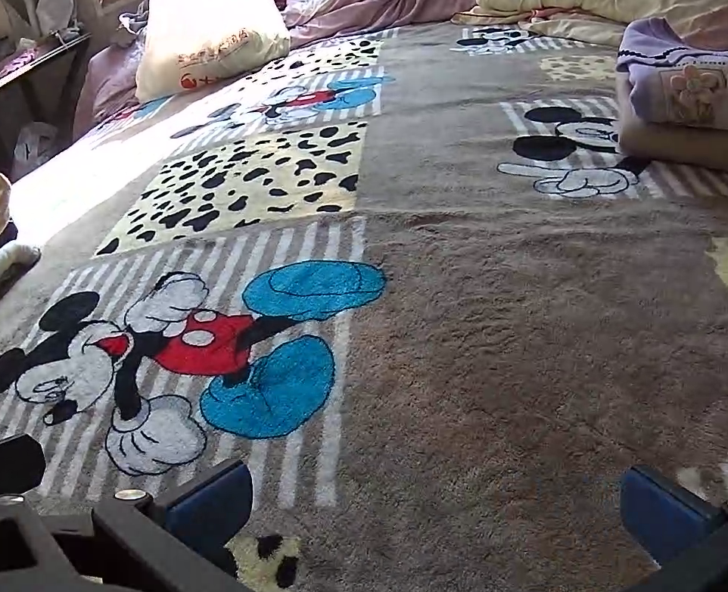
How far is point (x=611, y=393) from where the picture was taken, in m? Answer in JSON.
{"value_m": 0.296}

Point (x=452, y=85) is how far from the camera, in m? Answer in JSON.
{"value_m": 0.802}

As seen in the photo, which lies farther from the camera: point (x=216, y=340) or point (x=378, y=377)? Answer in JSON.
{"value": "point (x=216, y=340)"}

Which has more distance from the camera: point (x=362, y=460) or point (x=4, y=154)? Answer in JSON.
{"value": "point (x=4, y=154)"}

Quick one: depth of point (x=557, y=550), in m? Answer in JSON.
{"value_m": 0.236}

